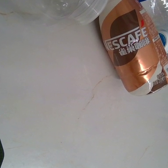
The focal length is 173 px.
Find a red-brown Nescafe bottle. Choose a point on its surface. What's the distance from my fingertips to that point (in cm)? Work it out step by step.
Where the fingertips would meet: pixel (87, 146), depth ≈ 9.4 cm
Red-brown Nescafe bottle: pixel (137, 52), depth ≈ 17.4 cm
Forward = object depth − fingertip depth = 17.4 − 9.4 = 8.0 cm
Right of the fingertips ≈ 5.2 cm
Down from the fingertips ≈ -6.5 cm
Distance = √(forward² + right² + down²) = √(8.0² + 5.2² + (-6.5)²) = 11.5 cm
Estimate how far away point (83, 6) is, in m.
0.138
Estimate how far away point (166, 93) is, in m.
0.324
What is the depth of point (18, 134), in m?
0.153
